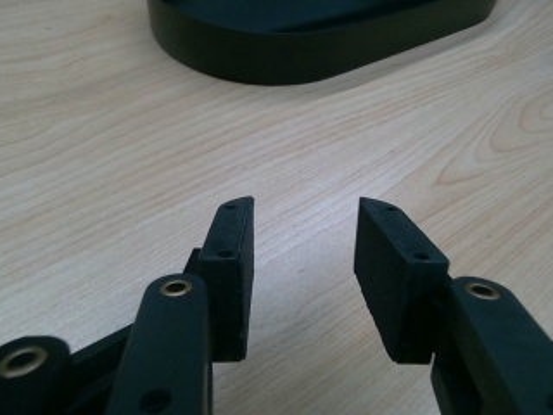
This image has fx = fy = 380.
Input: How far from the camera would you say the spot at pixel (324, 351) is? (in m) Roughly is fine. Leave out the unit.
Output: 0.13
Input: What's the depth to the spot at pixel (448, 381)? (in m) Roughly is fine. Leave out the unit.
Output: 0.07
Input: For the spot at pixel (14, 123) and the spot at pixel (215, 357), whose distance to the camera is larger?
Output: spot at pixel (14, 123)
